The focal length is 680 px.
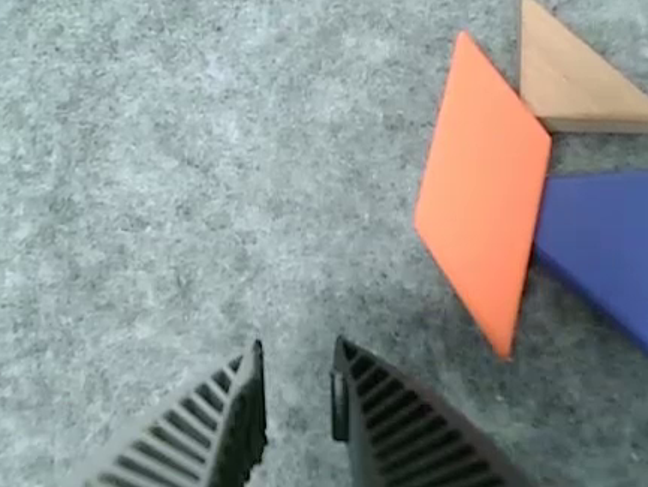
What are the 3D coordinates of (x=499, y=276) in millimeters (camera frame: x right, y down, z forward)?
(37, 7, 146)

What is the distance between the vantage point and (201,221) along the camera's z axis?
16.9cm

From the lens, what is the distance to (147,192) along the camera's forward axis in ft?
0.569

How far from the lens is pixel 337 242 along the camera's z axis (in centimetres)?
16.2

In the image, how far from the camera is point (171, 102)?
0.176 m

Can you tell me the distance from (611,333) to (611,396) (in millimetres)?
13

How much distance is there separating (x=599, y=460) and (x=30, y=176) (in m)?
0.153

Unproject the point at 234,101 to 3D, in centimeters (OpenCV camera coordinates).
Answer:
(-2.3, -3.6, 17.3)

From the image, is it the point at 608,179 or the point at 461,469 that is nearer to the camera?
the point at 461,469

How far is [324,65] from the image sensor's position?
17.0 cm

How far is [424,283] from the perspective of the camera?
0.516 ft

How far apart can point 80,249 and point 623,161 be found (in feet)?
0.432

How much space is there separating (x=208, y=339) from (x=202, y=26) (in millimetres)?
83

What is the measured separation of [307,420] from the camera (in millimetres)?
156

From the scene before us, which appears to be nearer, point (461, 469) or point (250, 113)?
point (461, 469)

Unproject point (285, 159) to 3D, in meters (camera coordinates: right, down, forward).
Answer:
(-0.010, -0.021, 0.168)

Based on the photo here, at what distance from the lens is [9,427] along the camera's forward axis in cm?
16.9

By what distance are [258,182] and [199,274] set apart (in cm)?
2.7

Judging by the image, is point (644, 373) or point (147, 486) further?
point (644, 373)

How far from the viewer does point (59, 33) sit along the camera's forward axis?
7.53 inches
